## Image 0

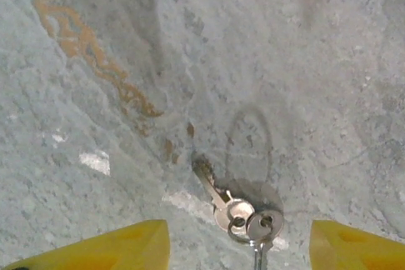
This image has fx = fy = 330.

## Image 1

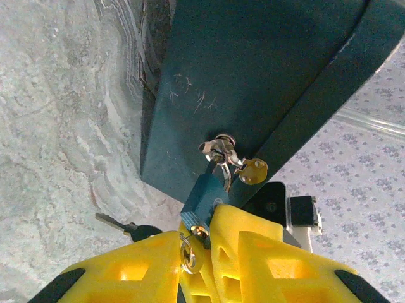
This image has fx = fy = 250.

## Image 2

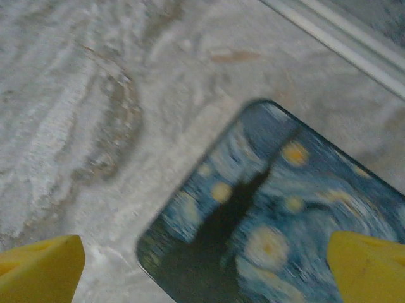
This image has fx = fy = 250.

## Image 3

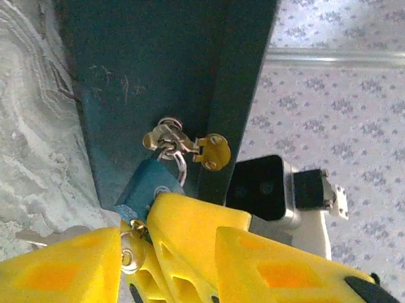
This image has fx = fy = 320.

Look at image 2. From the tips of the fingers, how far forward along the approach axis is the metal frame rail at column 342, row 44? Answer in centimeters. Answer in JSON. {"answer_cm": 15.6}
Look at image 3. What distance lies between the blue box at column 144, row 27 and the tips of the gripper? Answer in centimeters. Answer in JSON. {"answer_cm": 7.4}
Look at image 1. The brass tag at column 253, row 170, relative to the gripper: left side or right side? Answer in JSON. {"answer": "right"}
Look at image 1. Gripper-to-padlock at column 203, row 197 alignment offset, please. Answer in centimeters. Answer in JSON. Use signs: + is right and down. {"right_cm": -0.1, "down_cm": -1.2}
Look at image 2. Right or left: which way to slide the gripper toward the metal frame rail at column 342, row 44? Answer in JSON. {"answer": "right"}
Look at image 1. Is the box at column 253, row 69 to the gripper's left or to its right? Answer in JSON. {"answer": "right"}
